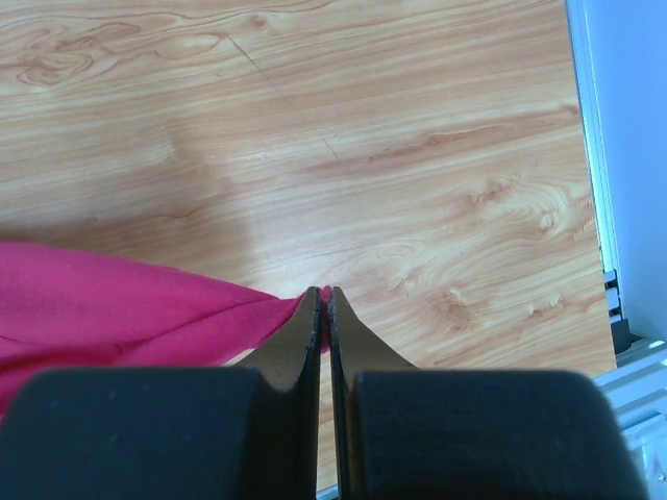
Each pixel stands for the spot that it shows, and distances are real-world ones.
**How far is the spot at pixel (202, 19) away from the spot at pixel (625, 458)?**
12.7 inches.

**How far is the spot at pixel (351, 136) away from the spot at pixel (66, 68)?**
7.8 inches.

**How far is the spot at pixel (105, 96) away from the spot at pixel (31, 169)?**
2.7 inches.

**Please report the distance between the lens and the spot at pixel (351, 136).**
12.2 inches.

**What is the depth value of the spot at pixel (66, 68)?**
10.3 inches.

